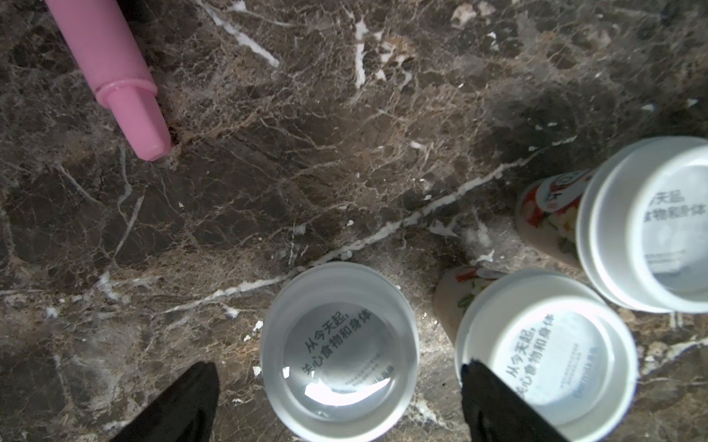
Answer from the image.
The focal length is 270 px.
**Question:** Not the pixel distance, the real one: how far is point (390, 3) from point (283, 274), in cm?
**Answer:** It comes to 18.0 cm.

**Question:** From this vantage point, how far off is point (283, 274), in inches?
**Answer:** Approximately 7.3 in.

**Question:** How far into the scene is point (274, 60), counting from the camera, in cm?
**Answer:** About 17.3 cm.

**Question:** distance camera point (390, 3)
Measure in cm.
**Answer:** Point (390, 3) sits about 17.5 cm away.

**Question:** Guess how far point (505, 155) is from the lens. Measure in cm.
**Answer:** About 18.8 cm from the camera.

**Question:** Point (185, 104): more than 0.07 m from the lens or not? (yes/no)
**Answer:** yes

